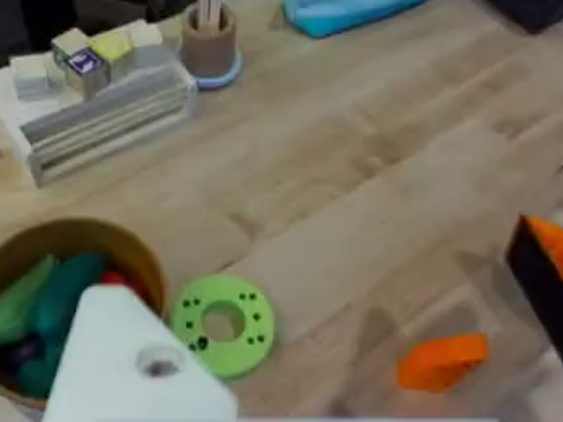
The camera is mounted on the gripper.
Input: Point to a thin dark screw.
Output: Thin dark screw not visible
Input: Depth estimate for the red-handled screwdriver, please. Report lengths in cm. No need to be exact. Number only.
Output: Can't see any red-handled screwdriver
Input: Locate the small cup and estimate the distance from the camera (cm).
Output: (x=209, y=37), 61 cm
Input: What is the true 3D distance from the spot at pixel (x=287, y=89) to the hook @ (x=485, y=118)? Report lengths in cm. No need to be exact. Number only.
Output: Hook not visible
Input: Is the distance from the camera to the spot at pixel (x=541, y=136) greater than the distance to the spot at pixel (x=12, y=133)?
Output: Yep
